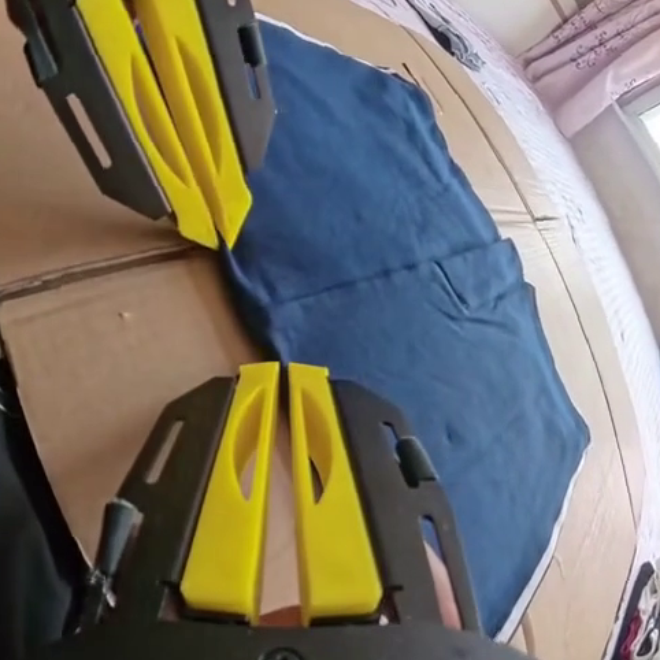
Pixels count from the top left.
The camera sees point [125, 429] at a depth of 0.26 m.
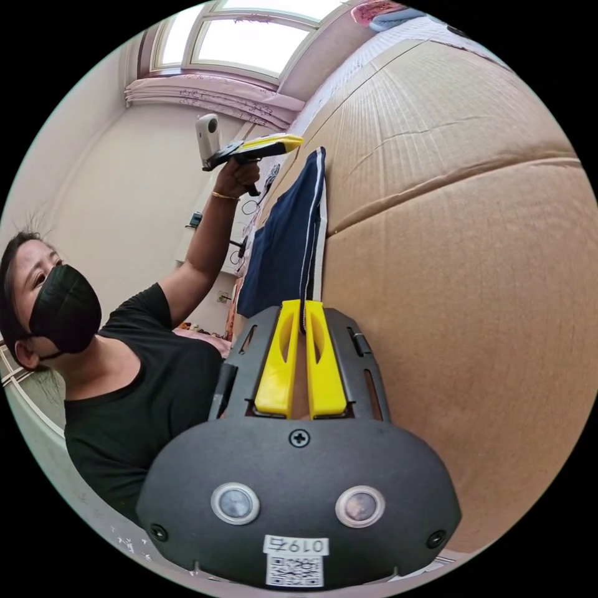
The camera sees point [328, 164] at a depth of 0.45 m.
